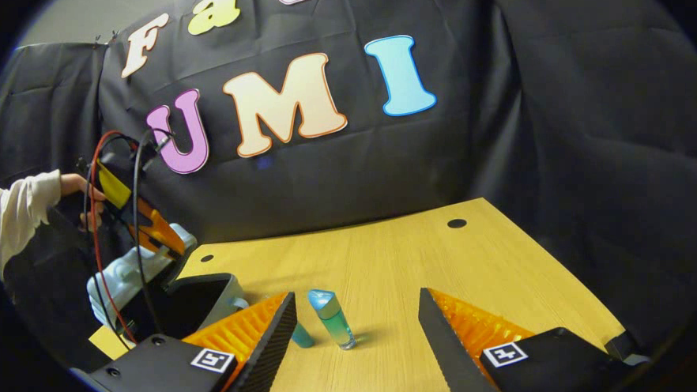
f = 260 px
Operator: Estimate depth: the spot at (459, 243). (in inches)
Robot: 22.1
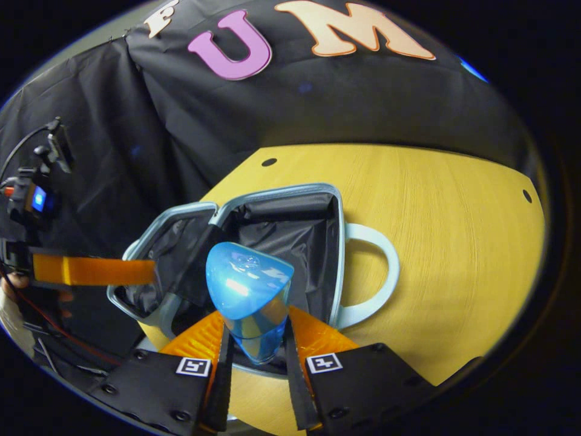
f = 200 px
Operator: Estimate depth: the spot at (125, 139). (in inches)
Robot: 20.6
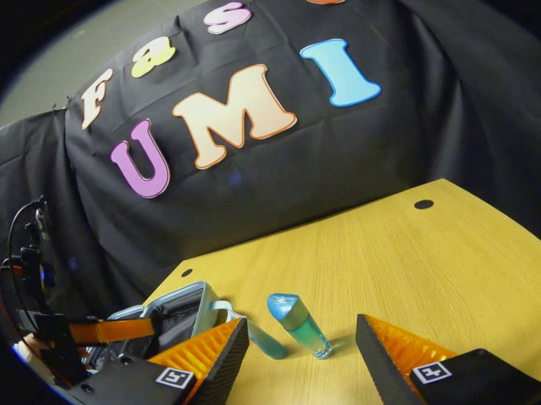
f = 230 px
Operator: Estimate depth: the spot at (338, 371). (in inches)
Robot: 7.9
